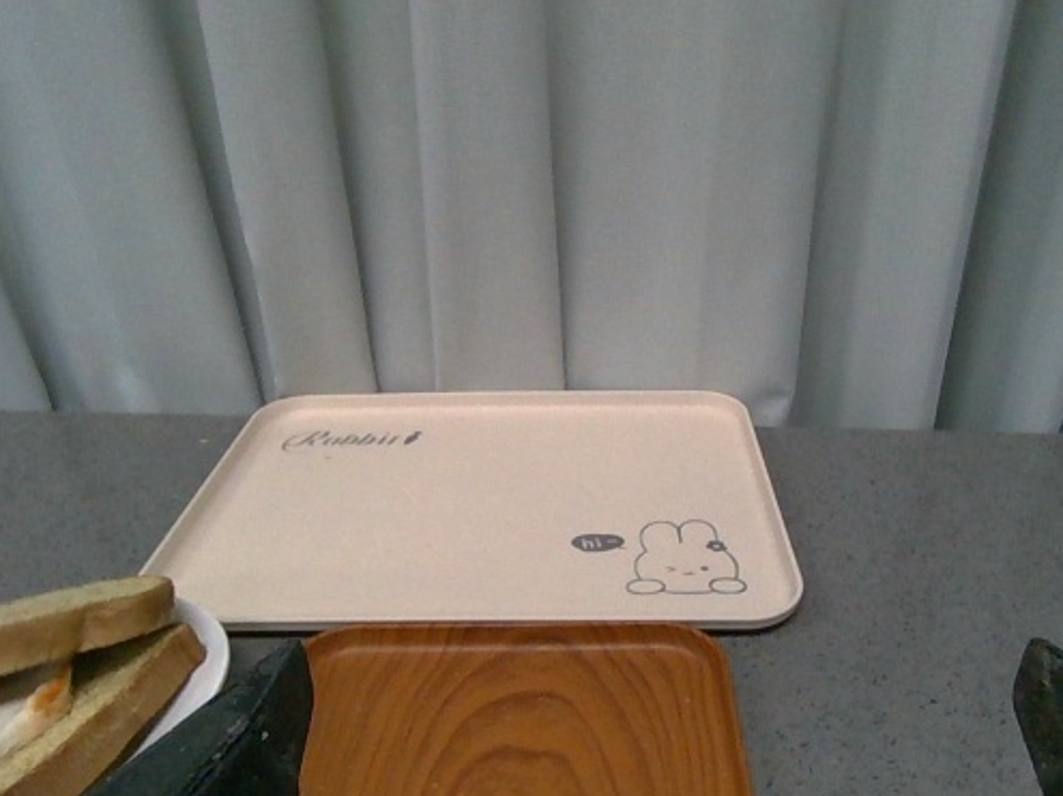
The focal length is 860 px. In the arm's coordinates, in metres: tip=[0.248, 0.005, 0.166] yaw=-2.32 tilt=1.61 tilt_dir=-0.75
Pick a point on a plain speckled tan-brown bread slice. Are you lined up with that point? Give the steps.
Plain speckled tan-brown bread slice: at (1, 640)
Spot straight below the gripper: below the image
Gap right in the image: about -0.246 m
Gap up in the image: about 0.191 m
Image right, in the arm's axes = (cos(yaw), sin(yaw)) = (cos(-2.32), sin(-2.32)) = (-0.681, -0.732)
Image up, in the arm's axes = (-sin(yaw), cos(yaw)) = (0.732, -0.681)
Move = gap right * image right + gap up * image up = -0.246 * (-0.681, -0.732) + 0.191 * (0.732, -0.681) = (0.307, 0.050) m
Target = tip + move = (0.248, 0.005) + (0.307, 0.050) = (0.555, 0.055) m
Distance to move = sqrt(0.307^2 + 0.050^2) = 0.311 m
Lined up (within 0.02 m)? 0.311 >= 0.02, so no
